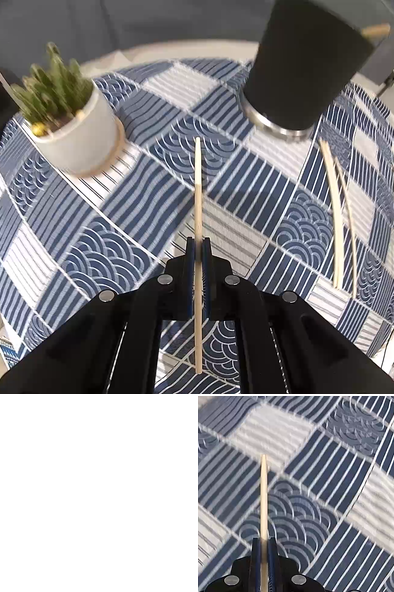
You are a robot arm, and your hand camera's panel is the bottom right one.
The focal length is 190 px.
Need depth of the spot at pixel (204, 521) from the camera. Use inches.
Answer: 6.5 in
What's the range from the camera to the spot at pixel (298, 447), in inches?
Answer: 7.8 in
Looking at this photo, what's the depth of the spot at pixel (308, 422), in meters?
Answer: 0.209 m
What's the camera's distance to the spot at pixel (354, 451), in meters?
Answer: 0.202 m
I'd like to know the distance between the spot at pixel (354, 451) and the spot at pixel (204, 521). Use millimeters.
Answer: 178 mm
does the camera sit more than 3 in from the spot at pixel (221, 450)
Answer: Yes
